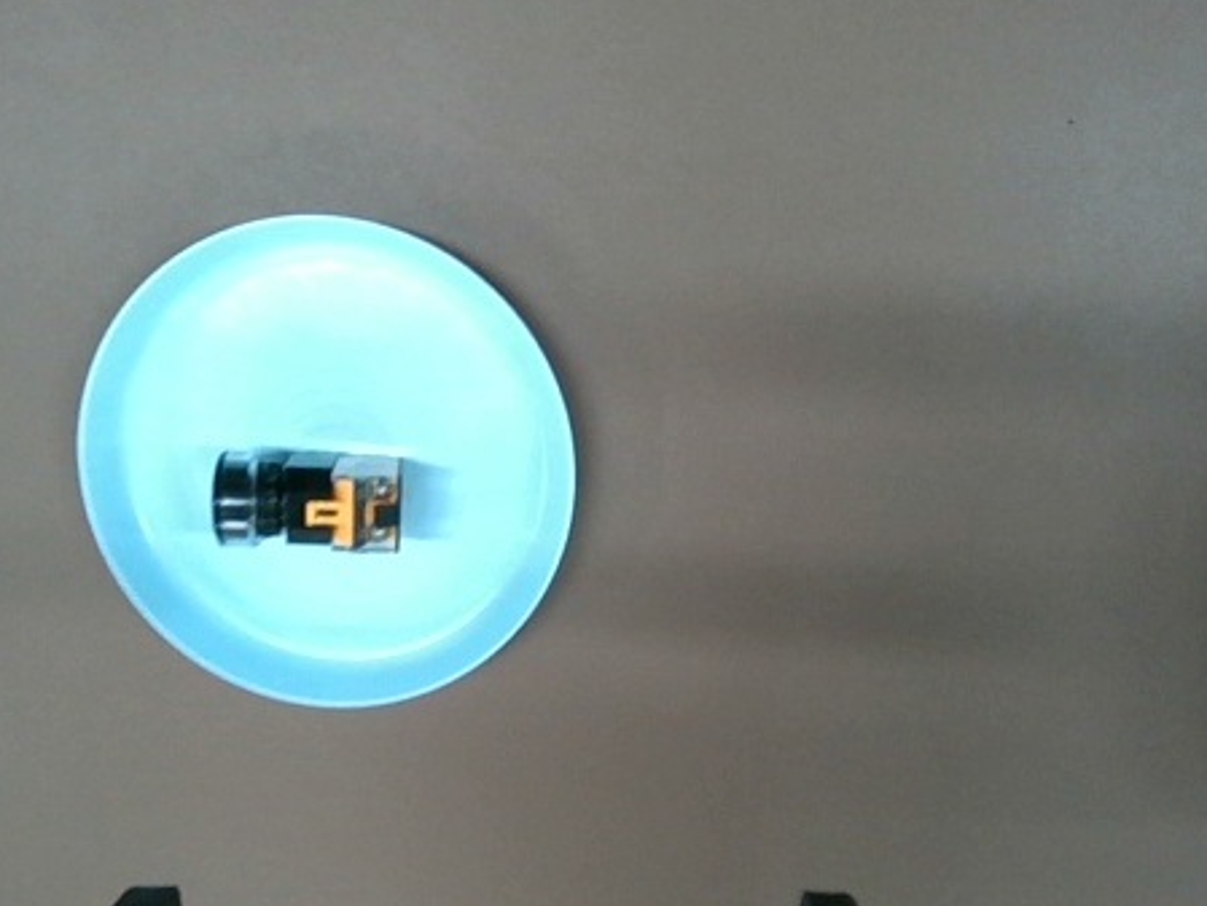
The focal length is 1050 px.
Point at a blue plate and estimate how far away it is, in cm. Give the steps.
Pixel: (337, 334)
Edge pixels: (79, 461), (573, 461)
Size in the image = 573 - 79 = 494 px
Actual size ≈ 18.4 cm
Depth = focal length * actual size / size in the image = 1050 * 18.4 / 494 = 39.1 cm
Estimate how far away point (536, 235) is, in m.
0.376
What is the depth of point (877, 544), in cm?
40.3
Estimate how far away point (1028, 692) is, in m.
0.419
